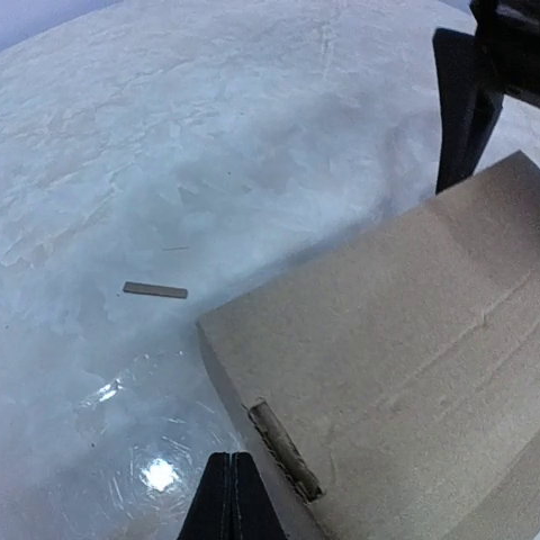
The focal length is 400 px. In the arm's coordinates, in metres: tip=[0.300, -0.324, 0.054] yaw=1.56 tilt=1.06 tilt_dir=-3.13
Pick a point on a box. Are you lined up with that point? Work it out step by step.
Box: pixel (398, 383)
Where the gripper would land if lowered straight down: (233, 480)
Offset right in the picture ~ 0.048 m
Offset up in the picture ~ 0.019 m
Picture right, in the arm's axes = (cos(yaw), sin(yaw)) = (cos(1.56), sin(1.56)) = (0.011, 1.000)
Picture up, in the arm's axes = (-sin(yaw), cos(yaw)) = (-1.000, 0.011)
Move = offset right * picture right + offset up * picture up = 0.048 * (0.011, 1.000) + 0.019 * (-1.000, 0.011) = (-0.018, 0.048) m
New position = tip + move = (0.300, -0.324) + (-0.018, 0.048) = (0.282, -0.276) m
Length of the move = sqrt((-0.018)**2 + 0.048**2) = 0.051 m
Lined up (within 0.02 m)? 0.051 >= 0.02, so no
